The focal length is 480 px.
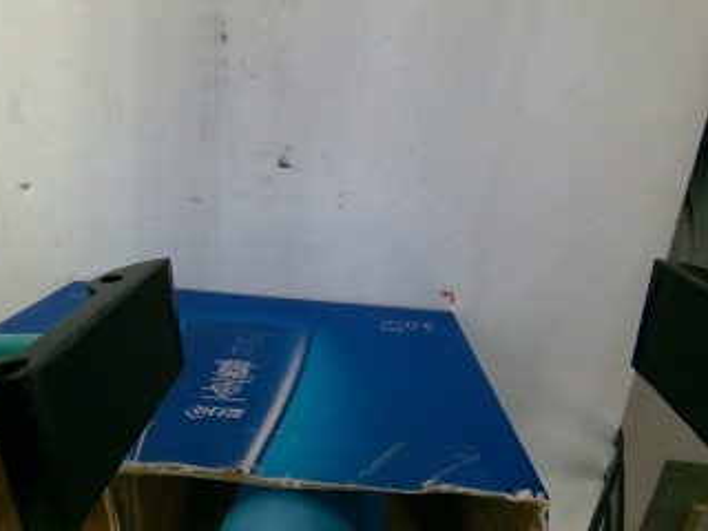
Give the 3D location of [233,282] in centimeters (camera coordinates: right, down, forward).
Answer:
(-7.8, 1.1, 31.2)

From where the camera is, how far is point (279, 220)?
0.988 feet

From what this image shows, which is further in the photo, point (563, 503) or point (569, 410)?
point (563, 503)

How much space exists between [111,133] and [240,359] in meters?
0.16

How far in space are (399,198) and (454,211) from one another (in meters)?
0.04

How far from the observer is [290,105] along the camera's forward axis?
0.28m

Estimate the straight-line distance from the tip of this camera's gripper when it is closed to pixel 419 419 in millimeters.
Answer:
103

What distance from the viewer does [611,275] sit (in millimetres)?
319

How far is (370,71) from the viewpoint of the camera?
0.28 metres

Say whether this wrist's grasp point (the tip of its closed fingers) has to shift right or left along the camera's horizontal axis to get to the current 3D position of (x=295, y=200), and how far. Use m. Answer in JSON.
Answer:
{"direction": "left", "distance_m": 0.048}

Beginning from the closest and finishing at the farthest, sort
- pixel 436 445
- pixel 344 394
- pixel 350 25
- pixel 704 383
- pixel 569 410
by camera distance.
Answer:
pixel 704 383
pixel 436 445
pixel 344 394
pixel 350 25
pixel 569 410

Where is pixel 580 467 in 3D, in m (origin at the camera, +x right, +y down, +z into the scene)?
(0.176, 0.157, 0.366)

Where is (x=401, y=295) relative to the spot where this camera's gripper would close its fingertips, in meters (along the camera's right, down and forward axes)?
(0.019, 0.012, 0.206)

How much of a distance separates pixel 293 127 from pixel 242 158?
3.6 centimetres

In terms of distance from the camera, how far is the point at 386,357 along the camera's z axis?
24.8 centimetres

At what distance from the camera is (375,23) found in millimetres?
269

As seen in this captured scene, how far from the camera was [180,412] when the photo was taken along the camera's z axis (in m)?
0.18

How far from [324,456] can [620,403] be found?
0.28 m

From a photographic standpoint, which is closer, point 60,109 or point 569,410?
point 60,109

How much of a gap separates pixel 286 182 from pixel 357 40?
0.09 metres

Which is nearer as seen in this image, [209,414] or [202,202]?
[209,414]

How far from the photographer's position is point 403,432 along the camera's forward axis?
189 mm

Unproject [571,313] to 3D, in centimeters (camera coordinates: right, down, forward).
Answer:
(15.0, 3.3, 32.7)

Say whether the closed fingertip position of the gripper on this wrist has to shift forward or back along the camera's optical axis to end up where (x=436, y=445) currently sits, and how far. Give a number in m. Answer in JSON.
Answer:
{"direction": "forward", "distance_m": 0.070}

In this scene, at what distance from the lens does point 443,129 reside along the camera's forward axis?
0.943ft

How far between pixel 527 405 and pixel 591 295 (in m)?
0.09

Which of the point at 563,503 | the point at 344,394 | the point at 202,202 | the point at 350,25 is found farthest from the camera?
the point at 563,503
